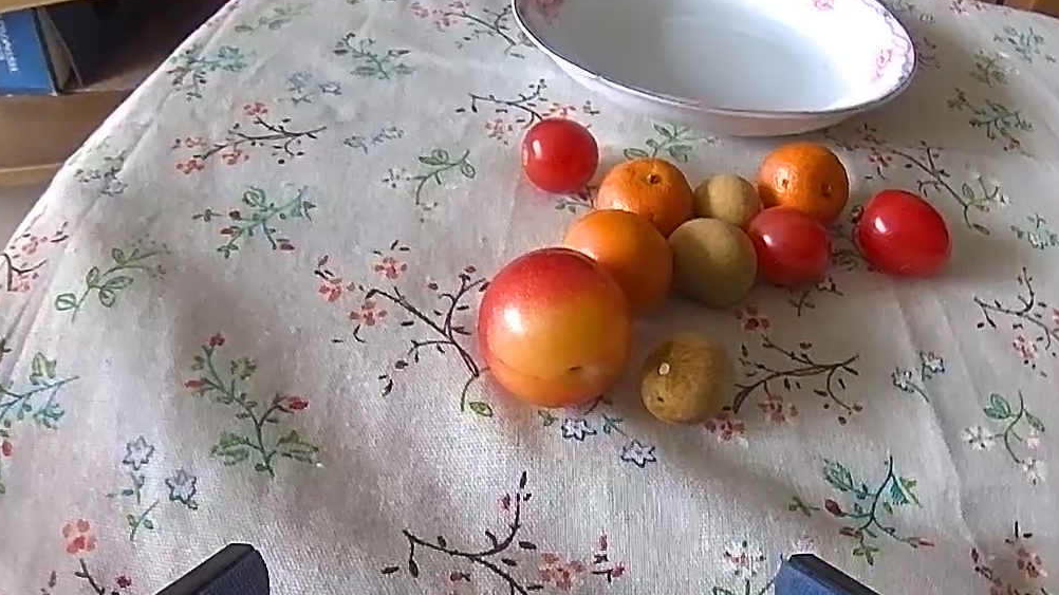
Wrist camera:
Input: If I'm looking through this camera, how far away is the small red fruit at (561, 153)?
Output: roughly 11 inches
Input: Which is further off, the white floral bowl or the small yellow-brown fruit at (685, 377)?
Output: the white floral bowl
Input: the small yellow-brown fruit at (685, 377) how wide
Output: roughly 1 inch
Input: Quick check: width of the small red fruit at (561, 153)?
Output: roughly 1 inch
